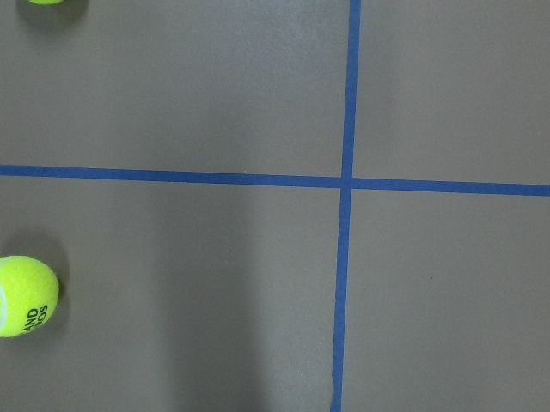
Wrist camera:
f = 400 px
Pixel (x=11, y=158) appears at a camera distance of 14.7 inches.
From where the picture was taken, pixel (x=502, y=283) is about 14.3 inches away.
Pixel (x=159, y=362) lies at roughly 14.8 inches from the camera.
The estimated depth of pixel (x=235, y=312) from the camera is 14.7 inches.
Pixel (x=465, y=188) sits 14.2 inches from the camera.
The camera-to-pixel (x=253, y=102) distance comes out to 14.4 inches.
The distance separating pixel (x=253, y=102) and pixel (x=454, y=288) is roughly 10.0 inches.
